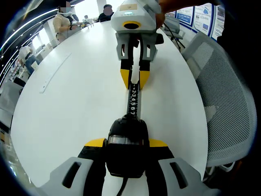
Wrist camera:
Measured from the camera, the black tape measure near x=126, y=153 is 6.9 centimetres away.
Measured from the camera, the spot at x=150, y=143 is 9.1 centimetres away.
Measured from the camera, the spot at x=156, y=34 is 12.9 centimetres away.
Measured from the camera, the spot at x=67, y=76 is 26.8 centimetres away.
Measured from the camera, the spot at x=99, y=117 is 18.2 centimetres away.
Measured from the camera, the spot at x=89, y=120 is 17.8 centimetres away.
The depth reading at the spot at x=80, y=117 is 18.3 centimetres.
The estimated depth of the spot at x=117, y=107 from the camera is 19.2 centimetres.
